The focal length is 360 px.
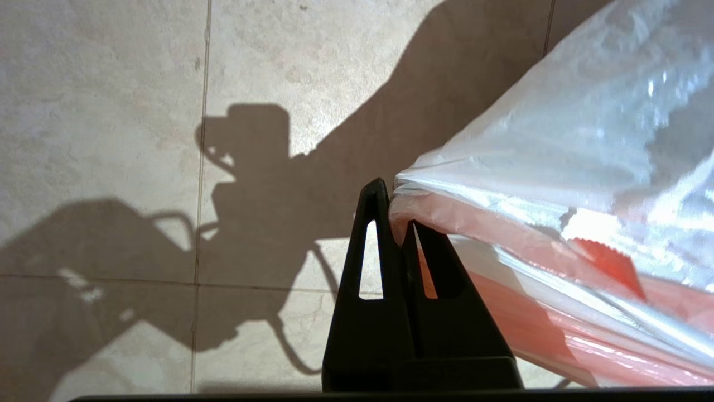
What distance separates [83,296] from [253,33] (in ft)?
0.904

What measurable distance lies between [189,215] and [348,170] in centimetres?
14.8

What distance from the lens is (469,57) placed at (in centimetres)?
33.6

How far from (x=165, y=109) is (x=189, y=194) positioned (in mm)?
74

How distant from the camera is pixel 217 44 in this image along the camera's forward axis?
12.06 inches

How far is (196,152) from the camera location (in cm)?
31.7

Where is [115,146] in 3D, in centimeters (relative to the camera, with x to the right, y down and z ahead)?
(-20.3, -4.8, 30.7)

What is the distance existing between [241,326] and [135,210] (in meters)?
0.142

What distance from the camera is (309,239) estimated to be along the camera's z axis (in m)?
0.342

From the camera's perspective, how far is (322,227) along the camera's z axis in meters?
0.342

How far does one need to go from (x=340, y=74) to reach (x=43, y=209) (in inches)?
10.96

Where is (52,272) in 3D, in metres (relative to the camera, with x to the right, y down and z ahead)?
(-0.263, 0.060, 0.316)

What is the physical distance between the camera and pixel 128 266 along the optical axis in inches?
12.74

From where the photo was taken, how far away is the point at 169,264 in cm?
32.8

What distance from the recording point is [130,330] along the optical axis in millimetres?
333

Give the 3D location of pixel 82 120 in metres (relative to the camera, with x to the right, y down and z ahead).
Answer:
(-0.225, -0.069, 0.301)

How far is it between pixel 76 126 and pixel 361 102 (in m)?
0.240

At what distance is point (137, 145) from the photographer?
30.9cm
